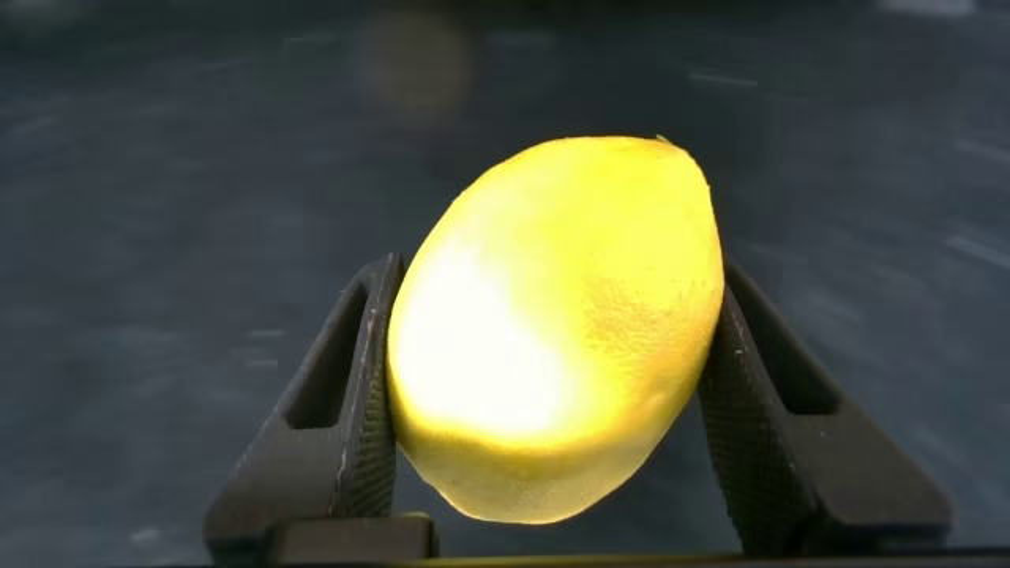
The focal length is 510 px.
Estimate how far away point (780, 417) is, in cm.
7.9
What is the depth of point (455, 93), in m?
0.147
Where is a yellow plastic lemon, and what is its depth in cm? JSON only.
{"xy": [559, 300], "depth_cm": 8.1}
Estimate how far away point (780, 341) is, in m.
0.094
